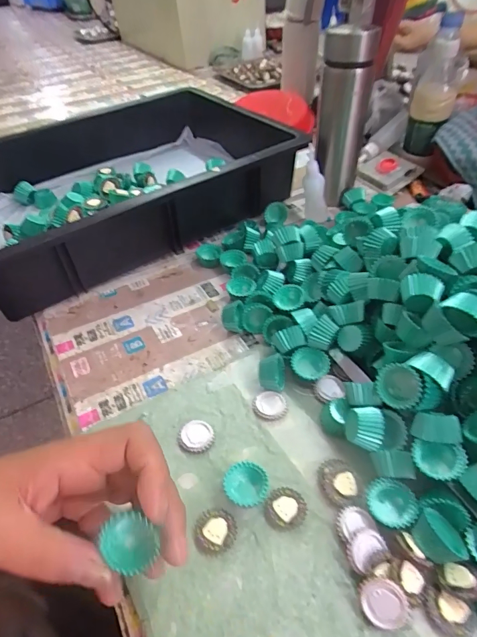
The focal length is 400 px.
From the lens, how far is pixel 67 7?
2.212 metres

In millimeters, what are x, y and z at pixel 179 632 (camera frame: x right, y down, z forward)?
(-35, 190, 244)

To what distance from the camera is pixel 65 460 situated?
0.728ft

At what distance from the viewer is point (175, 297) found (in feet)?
1.526

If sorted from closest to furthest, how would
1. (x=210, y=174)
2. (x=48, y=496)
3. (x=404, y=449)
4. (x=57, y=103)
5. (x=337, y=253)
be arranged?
(x=48, y=496) → (x=404, y=449) → (x=337, y=253) → (x=210, y=174) → (x=57, y=103)

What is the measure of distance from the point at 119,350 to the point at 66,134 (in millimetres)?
391

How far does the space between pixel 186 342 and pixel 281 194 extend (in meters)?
0.270

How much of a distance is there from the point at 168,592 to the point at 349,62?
1.822 ft

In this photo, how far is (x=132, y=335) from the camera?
42.4 centimetres

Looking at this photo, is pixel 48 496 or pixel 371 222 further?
pixel 371 222

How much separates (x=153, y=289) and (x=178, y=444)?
0.683 ft

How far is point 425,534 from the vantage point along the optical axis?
266 millimetres

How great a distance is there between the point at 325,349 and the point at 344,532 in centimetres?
15.0

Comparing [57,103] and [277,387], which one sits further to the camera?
[57,103]

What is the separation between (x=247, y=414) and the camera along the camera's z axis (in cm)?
35.2

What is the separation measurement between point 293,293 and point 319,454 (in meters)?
0.167

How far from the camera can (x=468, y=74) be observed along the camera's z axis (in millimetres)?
669

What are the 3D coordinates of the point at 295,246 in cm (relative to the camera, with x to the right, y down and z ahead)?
(6.2, -7.9, 44.4)

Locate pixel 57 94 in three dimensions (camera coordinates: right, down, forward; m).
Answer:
(-0.529, -0.656, 1.183)

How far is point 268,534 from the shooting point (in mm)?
284

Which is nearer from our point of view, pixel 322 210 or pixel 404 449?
pixel 404 449

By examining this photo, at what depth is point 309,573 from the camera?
265mm

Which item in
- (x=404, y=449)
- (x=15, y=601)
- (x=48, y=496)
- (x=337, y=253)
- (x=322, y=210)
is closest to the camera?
(x=48, y=496)
